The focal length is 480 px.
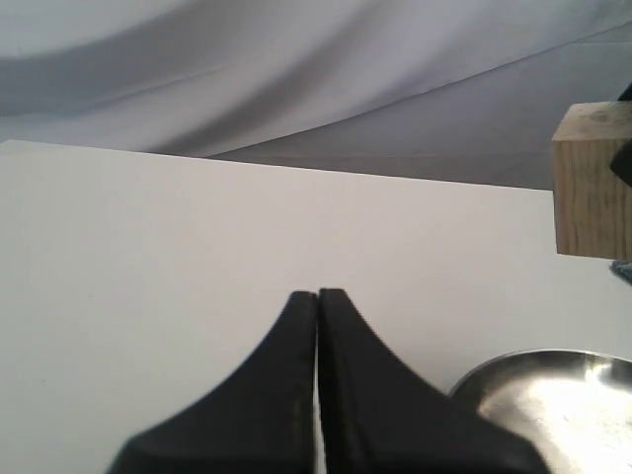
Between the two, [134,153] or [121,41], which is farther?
[121,41]

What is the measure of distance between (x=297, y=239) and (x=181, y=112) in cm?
53.3

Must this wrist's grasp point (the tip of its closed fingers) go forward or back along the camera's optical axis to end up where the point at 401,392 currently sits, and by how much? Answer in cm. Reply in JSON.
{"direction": "back", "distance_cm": 4.8}

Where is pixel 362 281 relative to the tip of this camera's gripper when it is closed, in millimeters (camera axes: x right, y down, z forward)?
(44, 30, 332)

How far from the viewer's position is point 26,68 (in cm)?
82.1

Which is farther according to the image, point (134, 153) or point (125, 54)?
point (125, 54)

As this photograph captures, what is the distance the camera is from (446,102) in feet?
3.073

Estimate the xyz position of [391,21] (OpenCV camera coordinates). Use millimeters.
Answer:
(132, -330, 833)

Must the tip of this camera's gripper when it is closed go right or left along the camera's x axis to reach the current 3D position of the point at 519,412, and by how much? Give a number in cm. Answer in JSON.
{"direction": "right", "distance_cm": 13.5}

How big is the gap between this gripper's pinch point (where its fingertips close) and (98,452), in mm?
252

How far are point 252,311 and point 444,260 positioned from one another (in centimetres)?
19.8

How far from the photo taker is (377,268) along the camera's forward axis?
0.470m

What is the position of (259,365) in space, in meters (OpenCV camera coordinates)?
(-0.009, 0.025, 0.080)

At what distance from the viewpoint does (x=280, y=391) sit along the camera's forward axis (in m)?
0.071

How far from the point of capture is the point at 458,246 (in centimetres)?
50.2

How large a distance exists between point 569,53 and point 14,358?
3.146 ft

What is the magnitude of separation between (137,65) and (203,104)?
5.17 inches

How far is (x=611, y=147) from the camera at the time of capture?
7.65 inches

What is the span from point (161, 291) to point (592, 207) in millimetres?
342

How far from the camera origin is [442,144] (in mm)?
991

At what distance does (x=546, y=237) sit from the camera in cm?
51.3

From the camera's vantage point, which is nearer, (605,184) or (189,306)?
(605,184)

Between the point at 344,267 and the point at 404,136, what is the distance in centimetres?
56.9

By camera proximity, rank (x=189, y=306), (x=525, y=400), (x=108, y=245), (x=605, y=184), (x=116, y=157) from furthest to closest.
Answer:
(x=116, y=157) → (x=108, y=245) → (x=189, y=306) → (x=525, y=400) → (x=605, y=184)

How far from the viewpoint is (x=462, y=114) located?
953mm

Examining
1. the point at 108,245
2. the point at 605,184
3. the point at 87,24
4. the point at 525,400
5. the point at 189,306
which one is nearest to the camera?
the point at 605,184

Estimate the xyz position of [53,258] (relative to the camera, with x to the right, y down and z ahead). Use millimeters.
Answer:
(-245, 41, 462)
